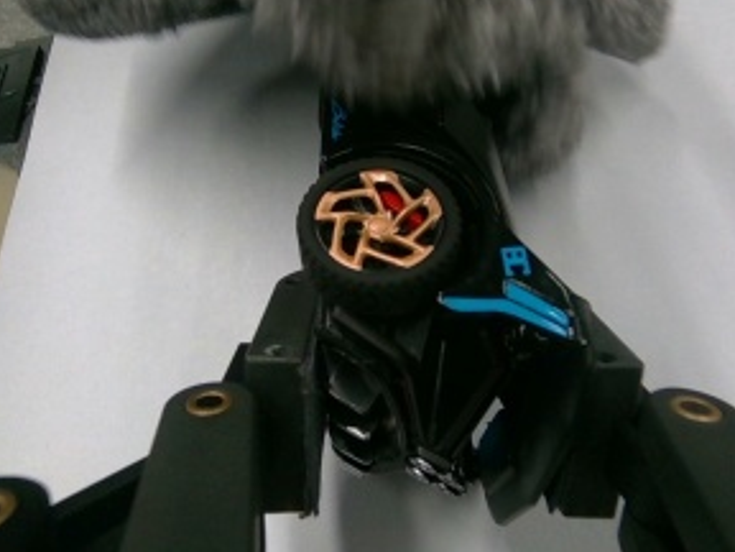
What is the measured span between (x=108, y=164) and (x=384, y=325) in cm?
12.8

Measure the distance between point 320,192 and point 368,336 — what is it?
0.023 metres

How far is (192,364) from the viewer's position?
136mm

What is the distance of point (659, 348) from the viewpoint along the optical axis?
13.4cm

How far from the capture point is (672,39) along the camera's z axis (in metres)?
0.193

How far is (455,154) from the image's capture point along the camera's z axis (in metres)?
0.096

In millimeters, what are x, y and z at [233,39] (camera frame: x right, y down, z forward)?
(-49, -86, 201)

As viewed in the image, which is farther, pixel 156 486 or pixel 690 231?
pixel 690 231

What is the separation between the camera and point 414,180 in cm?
8.8

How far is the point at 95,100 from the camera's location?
186 millimetres

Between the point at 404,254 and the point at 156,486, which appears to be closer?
the point at 156,486

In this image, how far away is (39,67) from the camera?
1.232 meters

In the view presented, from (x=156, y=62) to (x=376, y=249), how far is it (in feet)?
0.504

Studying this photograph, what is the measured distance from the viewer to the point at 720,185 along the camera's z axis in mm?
159

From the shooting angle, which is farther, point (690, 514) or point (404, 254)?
point (404, 254)

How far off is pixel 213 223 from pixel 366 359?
0.093 m

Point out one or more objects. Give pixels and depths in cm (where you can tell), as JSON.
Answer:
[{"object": "cloth", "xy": [358, 16]}, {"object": "black toy car", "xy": [460, 336], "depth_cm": 7.8}, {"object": "copper-spoked wheel", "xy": [378, 226], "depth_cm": 8.3}]

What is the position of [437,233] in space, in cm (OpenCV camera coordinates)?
(1.0, -0.6, 8.3)
